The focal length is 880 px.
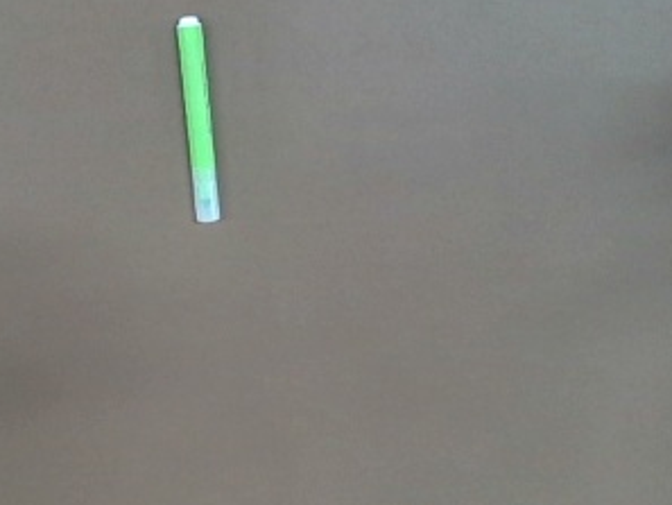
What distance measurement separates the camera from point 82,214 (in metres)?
0.56

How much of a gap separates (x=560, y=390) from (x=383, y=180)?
0.19 meters

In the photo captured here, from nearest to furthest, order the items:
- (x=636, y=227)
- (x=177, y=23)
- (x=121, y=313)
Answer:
1. (x=177, y=23)
2. (x=121, y=313)
3. (x=636, y=227)

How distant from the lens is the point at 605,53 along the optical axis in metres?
0.59

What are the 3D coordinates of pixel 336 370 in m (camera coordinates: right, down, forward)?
(-0.002, 0.080, 0.615)

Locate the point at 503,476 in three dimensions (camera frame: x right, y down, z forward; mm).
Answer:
(114, 156, 651)

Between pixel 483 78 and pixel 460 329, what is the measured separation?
16.9cm

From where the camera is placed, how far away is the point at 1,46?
1.742 feet

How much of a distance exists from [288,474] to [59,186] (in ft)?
0.84

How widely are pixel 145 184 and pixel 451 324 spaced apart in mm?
228

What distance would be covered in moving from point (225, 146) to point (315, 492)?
253 mm

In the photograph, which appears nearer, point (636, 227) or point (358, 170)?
point (358, 170)

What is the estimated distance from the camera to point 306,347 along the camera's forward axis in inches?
23.95

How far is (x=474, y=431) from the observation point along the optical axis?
64.0 centimetres

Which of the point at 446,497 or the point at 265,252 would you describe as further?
the point at 446,497

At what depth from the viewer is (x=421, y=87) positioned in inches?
22.86

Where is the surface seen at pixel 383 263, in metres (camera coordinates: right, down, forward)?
(0.030, 0.007, 0.603)

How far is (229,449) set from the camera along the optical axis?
0.62 meters

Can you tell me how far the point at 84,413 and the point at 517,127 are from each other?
348 millimetres

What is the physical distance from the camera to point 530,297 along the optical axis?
2.049 ft

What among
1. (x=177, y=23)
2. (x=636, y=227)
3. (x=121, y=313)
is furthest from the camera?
(x=636, y=227)

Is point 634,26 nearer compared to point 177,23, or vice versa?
point 177,23

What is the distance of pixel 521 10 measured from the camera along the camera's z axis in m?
0.58
